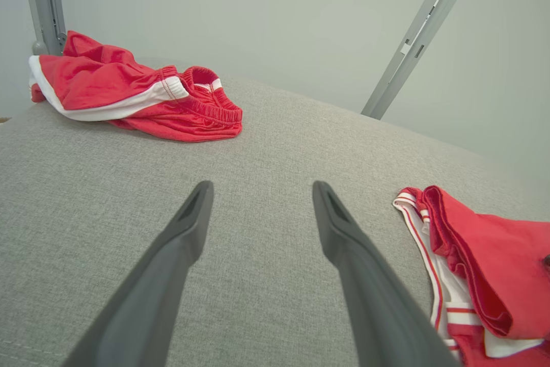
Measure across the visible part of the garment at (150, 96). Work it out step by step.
Actual size ≈ 26.1 cm
Endpoints: (29, 63), (241, 122)
Apparent size = √((241 − 29)² + (122 − 63)²) = 220 px
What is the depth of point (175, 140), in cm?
27.5
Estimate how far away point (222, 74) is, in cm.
47.4
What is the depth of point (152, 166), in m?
0.241
